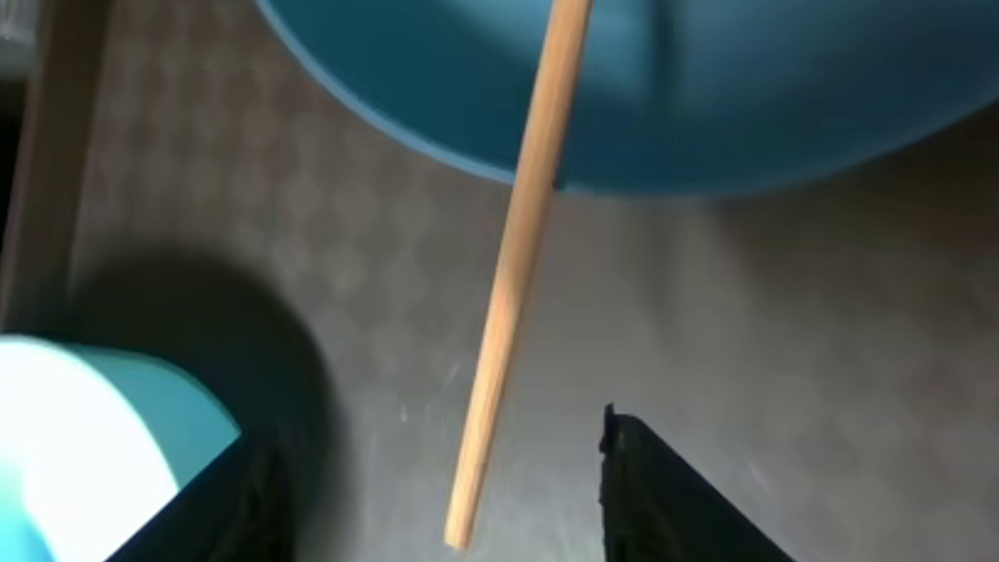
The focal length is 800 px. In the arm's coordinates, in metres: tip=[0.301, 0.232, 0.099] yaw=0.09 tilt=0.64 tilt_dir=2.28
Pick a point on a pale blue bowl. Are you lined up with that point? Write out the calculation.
Pale blue bowl: pixel (827, 13)
Where the gripper would land if it went straight down: (607, 372)
Error right in the picture ≈ 0.049 m
Error up in the picture ≈ 0.080 m
Picture right, in the arm's axes = (cos(yaw), sin(yaw)) = (cos(0.09), sin(0.09)) = (0.996, 0.090)
Picture up, in the arm's axes = (-sin(yaw), cos(yaw)) = (-0.090, 0.996)
Move = error right × picture right + error up × picture up = 0.049 × (0.996, 0.090) + 0.080 × (-0.090, 0.996) = (0.042, 0.084) m
New position = tip + move = (0.301, 0.232) + (0.042, 0.084) = (0.343, 0.316) m
Distance to move = √(0.042² + 0.084²) = 0.094 m
Lined up (within 0.02 m)? 0.094 ≥ 0.02, so no
